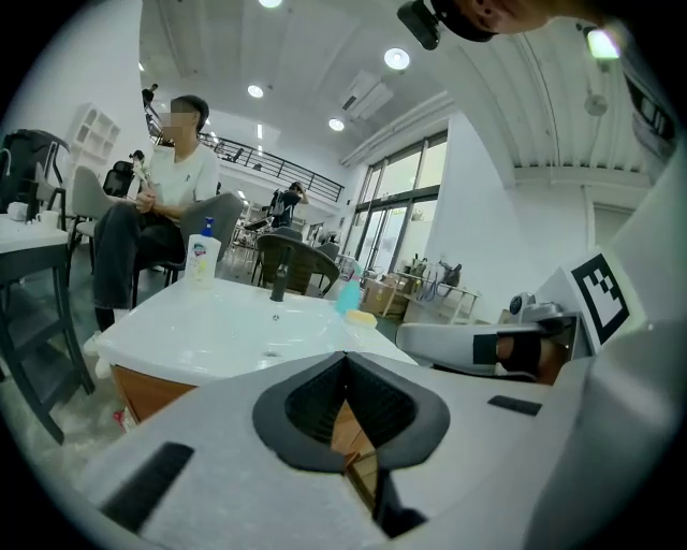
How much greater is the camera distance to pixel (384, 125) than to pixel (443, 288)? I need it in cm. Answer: 222.9 centimetres
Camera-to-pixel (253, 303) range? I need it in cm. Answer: 43.2 centimetres
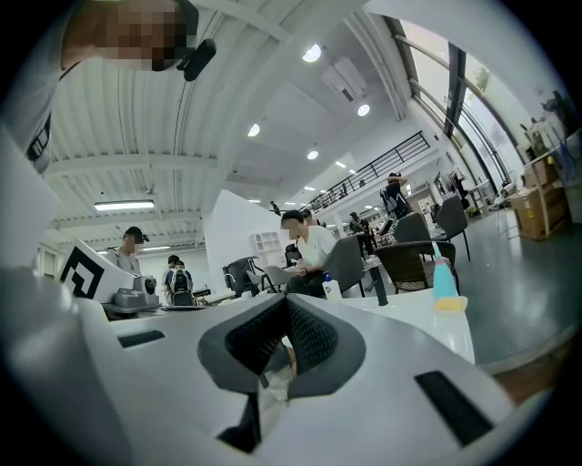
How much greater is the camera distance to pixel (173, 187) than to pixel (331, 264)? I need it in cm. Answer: 108.9 centimetres
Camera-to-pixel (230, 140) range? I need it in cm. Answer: 148.9 centimetres
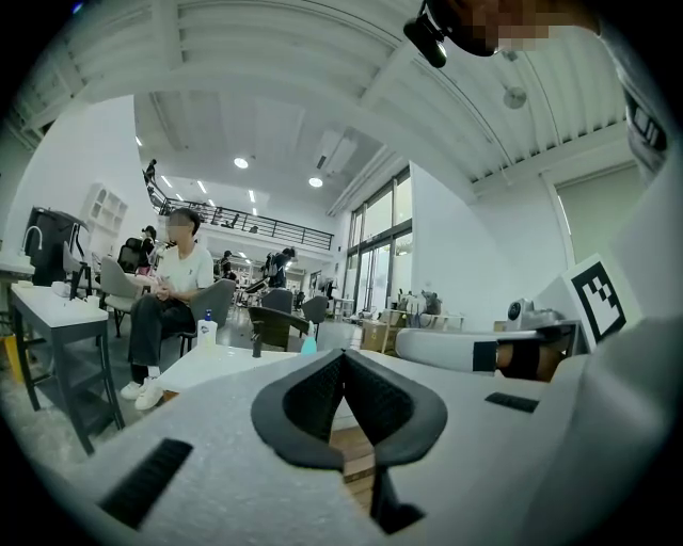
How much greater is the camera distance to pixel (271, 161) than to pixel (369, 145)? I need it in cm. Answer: 80.8 centimetres
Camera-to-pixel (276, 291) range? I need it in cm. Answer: 196.9 centimetres
